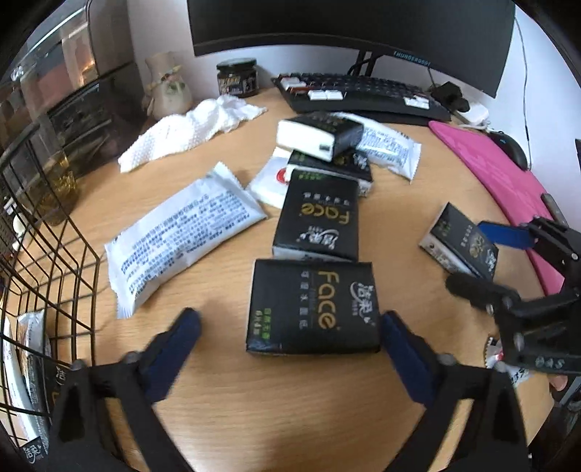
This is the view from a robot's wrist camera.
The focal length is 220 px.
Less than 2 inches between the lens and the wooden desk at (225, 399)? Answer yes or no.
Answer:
No
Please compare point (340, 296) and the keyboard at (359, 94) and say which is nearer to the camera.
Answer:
Looks like point (340, 296).
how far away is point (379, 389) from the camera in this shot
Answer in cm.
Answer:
9.3 centimeters.
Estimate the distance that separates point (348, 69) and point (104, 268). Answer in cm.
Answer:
About 47.2 centimeters.
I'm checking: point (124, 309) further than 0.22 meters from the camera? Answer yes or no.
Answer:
No
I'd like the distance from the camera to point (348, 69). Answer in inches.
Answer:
Approximately 12.3 inches.
